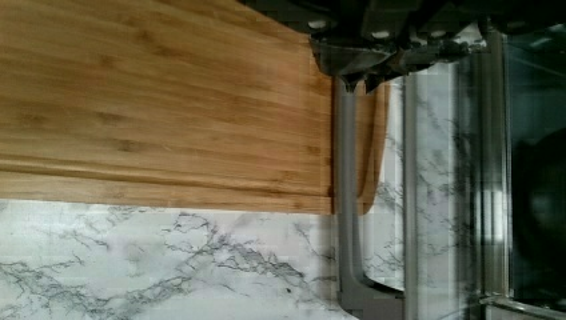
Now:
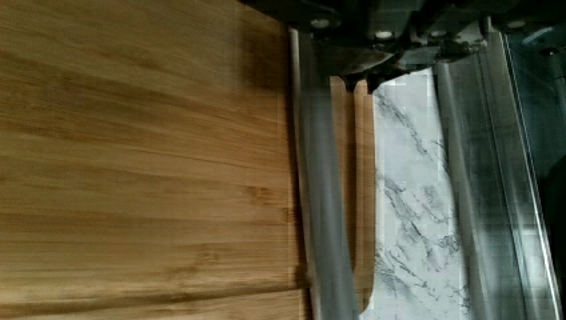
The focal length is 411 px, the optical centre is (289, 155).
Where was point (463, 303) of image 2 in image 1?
[452, 228]
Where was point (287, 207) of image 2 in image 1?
[327, 157]
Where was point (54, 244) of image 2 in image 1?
[230, 164]
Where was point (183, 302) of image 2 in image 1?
[276, 193]
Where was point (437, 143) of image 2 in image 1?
[449, 120]
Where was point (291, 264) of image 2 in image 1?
[327, 185]
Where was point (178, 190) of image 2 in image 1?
[275, 146]
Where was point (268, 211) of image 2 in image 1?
[317, 158]
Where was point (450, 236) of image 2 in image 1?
[449, 184]
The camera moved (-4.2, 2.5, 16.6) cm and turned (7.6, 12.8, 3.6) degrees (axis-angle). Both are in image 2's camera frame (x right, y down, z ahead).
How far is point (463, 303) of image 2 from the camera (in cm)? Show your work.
Match in image 1: (452, 228)
Lens distortion: small
With the camera's turn undone = (452, 228) rotated by (-7.6, -12.8, -3.6) degrees = (362, 272)
Disparity in x = 362 - 463 = -101 px
Pixels from centre = 362 - 289 = 73 px
Depth = (focal length * move right - pixels from centre * move ahead) / disparity = (411 * (-4.2) - 73 * 16.6) / (-101) = (-1726.2 - 1211.8) / (-101) = -2938 / (-101) = 29.1 cm
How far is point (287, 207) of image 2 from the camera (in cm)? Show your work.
Match in image 1: (327, 157)
Lens distortion: small
With the camera's turn undone = (327, 157) rotated by (-7.6, -12.8, -3.6) degrees = (236, 213)
Disparity in x = 236 - 287 = -51 px
Pixels from centre = 236 - 289 = -53 px
Depth = (focal length * move right - pixels from centre * move ahead) / disparity = (411 * (-4.2) - (-53) * 16.6) / (-51) = (-1726.2 - (-879.8)) / (-51) = -846.4 / (-51) = 16.6 cm
